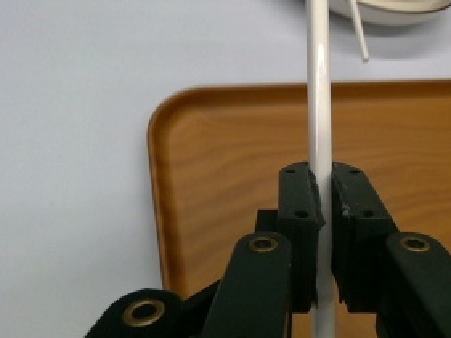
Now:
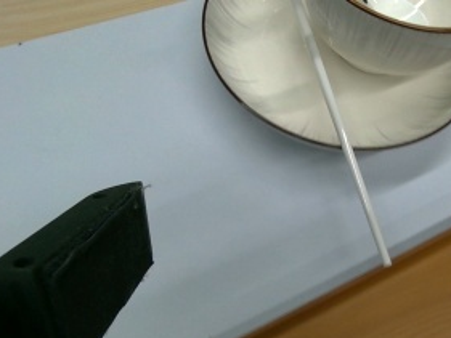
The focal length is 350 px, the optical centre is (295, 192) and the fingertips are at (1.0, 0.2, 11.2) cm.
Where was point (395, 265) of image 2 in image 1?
[379, 88]
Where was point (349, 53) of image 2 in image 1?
out of view
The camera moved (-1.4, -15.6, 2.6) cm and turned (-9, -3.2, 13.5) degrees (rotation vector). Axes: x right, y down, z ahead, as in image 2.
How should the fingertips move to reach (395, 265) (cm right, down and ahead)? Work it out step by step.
Match in image 1: (379, 88)
Lens distortion: small
Without the rotation = (379, 88) rotated by (9, 3.2, -13.5) degrees = (370, 2)
Parallax in y = 2 - 265 = -263 px
Pixels from centre = 2 - 192 = -190 px
Depth = (focal length * move down - pixels from centre * move ahead) / parallax = (350 * (-15.6) - (-190) * 2.6) / (-263) = (-5460 - (-494)) / (-263) = -4966 / (-263) = 18.9 cm
Right of the camera = (x - centre x) * depth / focal length = (395 - 295) * 18.9 / 350 = 5.4 cm
Down from the camera = (y - centre y) * depth / focal length = (265 - 192) * 18.9 / 350 = 3.9 cm
From the fingertips = (right, down, depth) - fingertips = (5.4, 3.9, 18.9) - (1.0, 0.2, 11.2) = (4.4, 3.7, 7.7) cm
Is that point where the fingertips would close? no
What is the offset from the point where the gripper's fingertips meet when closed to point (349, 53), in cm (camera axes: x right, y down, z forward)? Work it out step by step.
Match in image 1: out of view, so can't triangulate
Depth: about 20.1 cm
Right of the camera = (x - centre x) * depth / focal length = (349 - 295) * 20.1 / 350 = 3.1 cm
Down from the camera = (y - centre y) * depth / focal length = (53 - 192) * 20.1 / 350 = -8.0 cm
From the fingertips = (right, down, depth) - fingertips = (3.1, -8.0, 20.1) - (1.0, 0.2, 11.2) = (2.1, -8.2, 8.9) cm
Is that point where the fingertips would close? no
